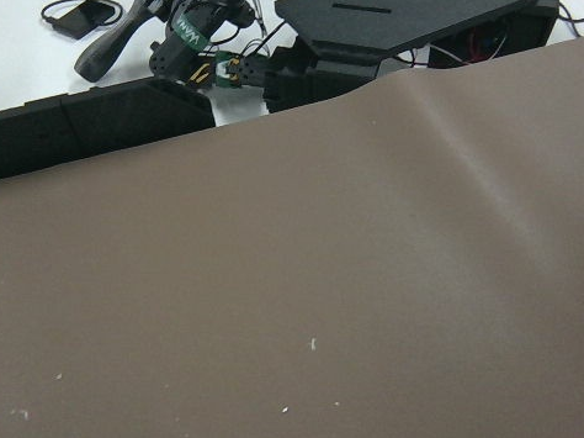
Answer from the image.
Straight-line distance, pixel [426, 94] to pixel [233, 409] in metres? 0.293 m.
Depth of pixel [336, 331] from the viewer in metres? 0.341 m.
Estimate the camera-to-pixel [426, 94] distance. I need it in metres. 0.468 m.
